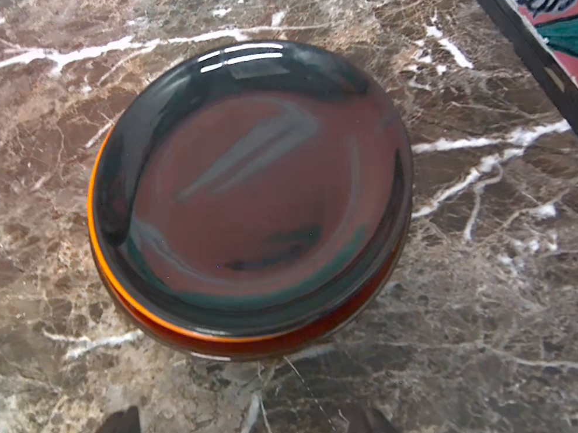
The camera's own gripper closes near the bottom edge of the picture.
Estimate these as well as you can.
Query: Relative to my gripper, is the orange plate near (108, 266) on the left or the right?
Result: Left
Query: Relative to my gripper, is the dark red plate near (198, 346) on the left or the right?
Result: Left
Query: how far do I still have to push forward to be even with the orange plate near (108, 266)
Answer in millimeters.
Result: 82 millimeters
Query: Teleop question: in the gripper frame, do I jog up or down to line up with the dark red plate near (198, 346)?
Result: Down
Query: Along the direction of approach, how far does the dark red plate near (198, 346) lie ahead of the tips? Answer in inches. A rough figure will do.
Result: 2 inches
